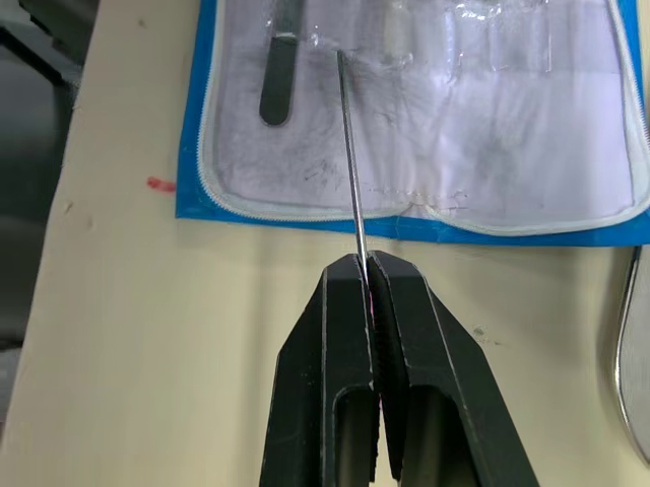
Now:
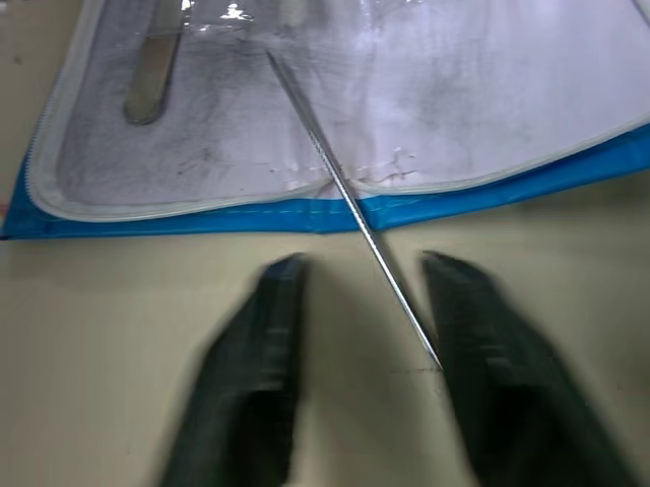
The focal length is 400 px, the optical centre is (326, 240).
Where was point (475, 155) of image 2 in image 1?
[506, 206]
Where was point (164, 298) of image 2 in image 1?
[291, 269]
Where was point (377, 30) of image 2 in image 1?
[455, 79]
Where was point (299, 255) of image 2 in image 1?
[383, 250]
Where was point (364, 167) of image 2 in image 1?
[433, 196]
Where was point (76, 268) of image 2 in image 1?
[227, 241]
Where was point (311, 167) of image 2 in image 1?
[399, 191]
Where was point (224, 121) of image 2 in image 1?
[339, 138]
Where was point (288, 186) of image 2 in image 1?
[383, 204]
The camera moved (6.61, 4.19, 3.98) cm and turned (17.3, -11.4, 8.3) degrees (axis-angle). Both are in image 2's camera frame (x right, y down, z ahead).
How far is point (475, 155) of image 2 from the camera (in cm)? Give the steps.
In image 1: (506, 206)
Lens distortion: small
With the camera's turn undone = (506, 206) rotated by (-17.3, 11.4, -8.3) degrees = (617, 296)
Parallax in x = 617 - 475 = 142 px
Pixels from centre = 617 - 326 = 291 px
Depth = (focal length * move right - pixels from centre * move ahead) / parallax = (400 * 6.61 - 291 * 3.98) / 142 = (2644 - 1158.18) / 142 = 1485.82 / 142 = 10.5 cm
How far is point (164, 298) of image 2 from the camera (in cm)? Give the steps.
In image 1: (291, 269)
Lens distortion: small
With the camera's turn undone = (291, 269) rotated by (-17.3, 11.4, -8.3) degrees = (386, 397)
Parallax in x = 386 - 164 = 222 px
Pixels from centre = 386 - 326 = 60 px
Depth = (focal length * move right - pixels from centre * move ahead) / parallax = (400 * 6.61 - 60 * 3.98) / 222 = (2644 - 238.8) / 222 = 2405.2 / 222 = 10.8 cm
